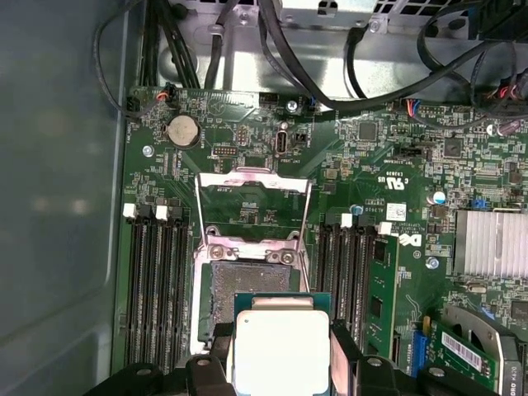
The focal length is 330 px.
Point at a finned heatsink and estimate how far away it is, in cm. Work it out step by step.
Pixel: (491, 242)
Endpoints: (490, 276), (494, 212)
Size in pixels = √((494 - 490)² + (276 - 212)²) = 64 px
Real size ≈ 4.0 cm
Depth = focal length · real size / size in pixels = 330 · 4.0 / 64 = 20.6 cm
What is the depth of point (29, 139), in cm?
13.4
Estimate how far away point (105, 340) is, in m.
0.215
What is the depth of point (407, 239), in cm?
21.9
